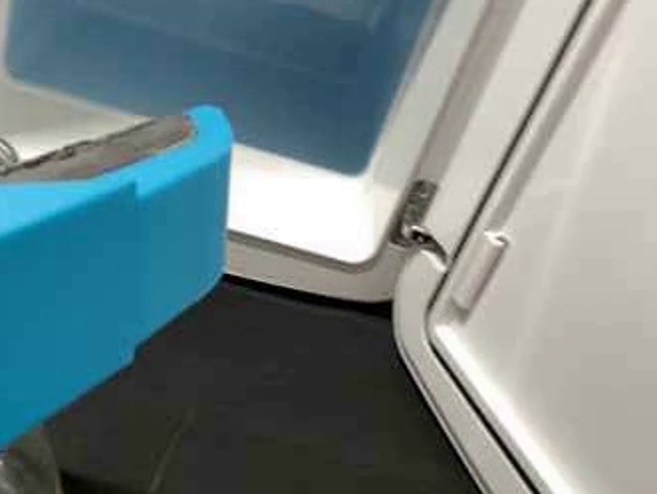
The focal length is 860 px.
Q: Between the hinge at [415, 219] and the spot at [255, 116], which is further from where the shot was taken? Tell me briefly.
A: The spot at [255, 116], it's more distant.
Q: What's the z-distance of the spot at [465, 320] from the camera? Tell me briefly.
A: 366mm or so.
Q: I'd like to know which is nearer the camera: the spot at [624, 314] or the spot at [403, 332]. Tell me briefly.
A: the spot at [624, 314]
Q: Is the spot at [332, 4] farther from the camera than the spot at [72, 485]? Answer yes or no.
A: Yes.
